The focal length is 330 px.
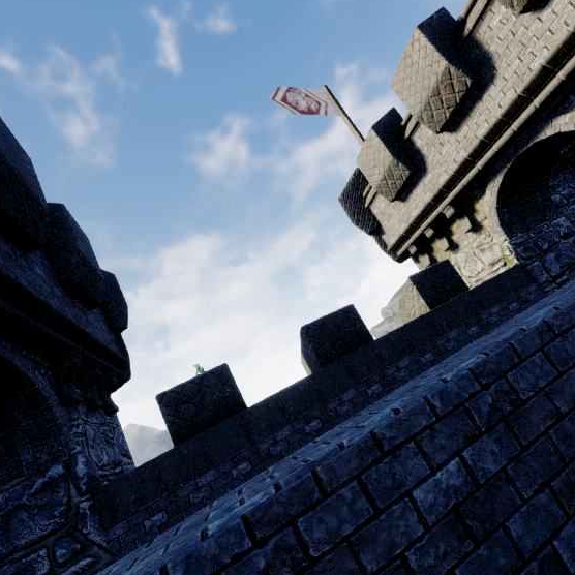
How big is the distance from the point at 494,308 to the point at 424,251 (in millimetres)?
3838

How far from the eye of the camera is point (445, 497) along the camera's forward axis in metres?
2.04

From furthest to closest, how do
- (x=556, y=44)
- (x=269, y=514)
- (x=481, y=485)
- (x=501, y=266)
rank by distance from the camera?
(x=501, y=266) → (x=556, y=44) → (x=481, y=485) → (x=269, y=514)

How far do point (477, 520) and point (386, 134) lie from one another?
9.59 m

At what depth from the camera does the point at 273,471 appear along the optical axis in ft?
8.28

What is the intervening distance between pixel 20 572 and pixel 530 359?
6413mm

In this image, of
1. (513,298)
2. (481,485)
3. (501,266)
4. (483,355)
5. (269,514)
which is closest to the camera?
(269,514)

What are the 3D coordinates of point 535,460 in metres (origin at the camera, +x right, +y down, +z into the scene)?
(1.77, 1.24, 2.22)

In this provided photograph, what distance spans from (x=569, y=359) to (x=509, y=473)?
3.76 ft

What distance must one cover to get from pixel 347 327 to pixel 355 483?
513 cm

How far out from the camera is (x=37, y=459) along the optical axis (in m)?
4.78

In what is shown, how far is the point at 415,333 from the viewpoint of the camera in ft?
21.4

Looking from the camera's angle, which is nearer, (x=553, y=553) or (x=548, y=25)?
(x=553, y=553)

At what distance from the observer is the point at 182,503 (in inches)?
190

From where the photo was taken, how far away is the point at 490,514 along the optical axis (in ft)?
6.69

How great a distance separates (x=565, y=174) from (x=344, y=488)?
15.0 meters

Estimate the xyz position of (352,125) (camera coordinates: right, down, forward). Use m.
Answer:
(2.45, -6.00, 12.47)

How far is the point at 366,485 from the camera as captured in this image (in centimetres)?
201

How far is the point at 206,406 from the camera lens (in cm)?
599

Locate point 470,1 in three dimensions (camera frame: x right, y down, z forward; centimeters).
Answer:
(362, -562, 658)

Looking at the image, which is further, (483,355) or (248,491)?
(483,355)

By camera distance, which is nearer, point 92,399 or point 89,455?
point 89,455

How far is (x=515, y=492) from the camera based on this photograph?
2.12 metres
